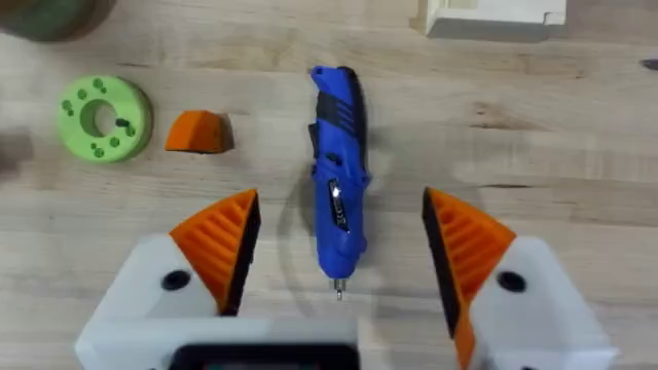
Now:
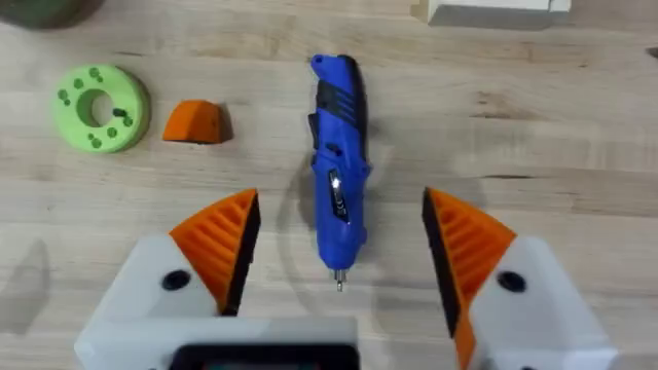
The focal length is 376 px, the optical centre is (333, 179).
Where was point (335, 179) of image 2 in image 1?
[335, 188]
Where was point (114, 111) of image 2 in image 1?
[117, 121]
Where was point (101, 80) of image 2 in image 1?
[104, 91]
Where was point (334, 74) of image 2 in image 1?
[334, 85]
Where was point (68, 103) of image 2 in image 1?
[71, 113]
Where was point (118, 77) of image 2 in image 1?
[121, 88]
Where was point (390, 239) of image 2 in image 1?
[389, 249]
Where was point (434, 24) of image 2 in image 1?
[432, 36]
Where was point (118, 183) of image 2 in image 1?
[120, 192]
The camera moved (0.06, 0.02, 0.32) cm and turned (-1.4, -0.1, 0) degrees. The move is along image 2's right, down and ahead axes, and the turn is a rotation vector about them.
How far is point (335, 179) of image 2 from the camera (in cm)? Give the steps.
Match in image 1: (335, 188)
Lens distortion: small
With the camera's turn undone = (335, 188) rotated by (1.4, 0.1, 0) degrees = (336, 179)
Parallax in x = 336 - 335 = 1 px, too small to triangulate
Depth by eye ~ 34.4 cm
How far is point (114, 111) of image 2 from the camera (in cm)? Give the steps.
Match in image 1: (117, 121)
Lens distortion: small
With the camera's turn undone = (117, 121) rotated by (1.4, 0.1, 0) degrees = (117, 112)
Parallax in x = 117 - 114 = 3 px, too small to triangulate
Depth by eye ~ 36.4 cm
